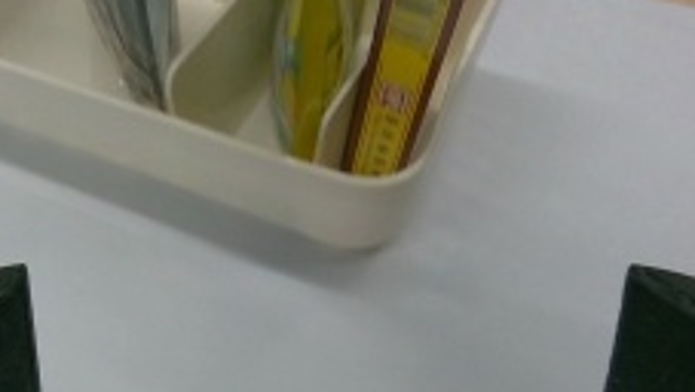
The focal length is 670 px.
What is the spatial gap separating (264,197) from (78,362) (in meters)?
0.09

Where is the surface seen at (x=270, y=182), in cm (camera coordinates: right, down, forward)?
(-2.6, -0.4, 22.4)

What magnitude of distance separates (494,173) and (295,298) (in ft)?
0.34

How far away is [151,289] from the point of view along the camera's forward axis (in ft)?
0.77

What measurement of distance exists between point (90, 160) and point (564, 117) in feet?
0.68

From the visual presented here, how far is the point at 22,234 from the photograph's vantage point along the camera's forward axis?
24.6 centimetres

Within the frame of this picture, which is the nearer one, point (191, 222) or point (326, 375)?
point (326, 375)

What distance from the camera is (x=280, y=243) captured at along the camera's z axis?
254 mm

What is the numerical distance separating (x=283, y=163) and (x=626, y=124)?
0.17 metres

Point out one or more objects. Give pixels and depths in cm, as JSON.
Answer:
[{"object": "bin", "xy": [231, 173], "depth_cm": 23.1}, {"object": "brown-edged yellow packet", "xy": [414, 22], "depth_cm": 20.5}]

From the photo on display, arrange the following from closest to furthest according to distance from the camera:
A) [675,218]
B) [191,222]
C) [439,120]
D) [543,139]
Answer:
[439,120], [191,222], [675,218], [543,139]

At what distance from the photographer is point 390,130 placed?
0.23 m

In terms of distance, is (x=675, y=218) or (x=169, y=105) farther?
(x=675, y=218)

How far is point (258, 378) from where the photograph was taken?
8.56 inches

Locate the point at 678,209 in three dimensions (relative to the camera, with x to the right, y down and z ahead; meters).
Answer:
(0.130, 0.006, 0.282)

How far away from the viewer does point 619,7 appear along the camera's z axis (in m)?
0.37

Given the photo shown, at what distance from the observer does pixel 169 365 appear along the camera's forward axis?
217 mm

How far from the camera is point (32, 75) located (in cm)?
23.1
